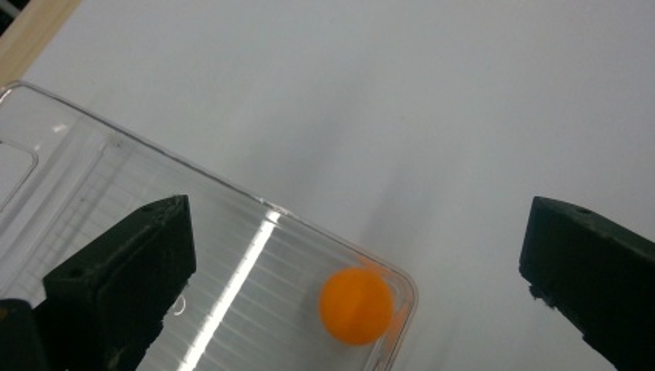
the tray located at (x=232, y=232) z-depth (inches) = 9.3
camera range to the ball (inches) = 6.7
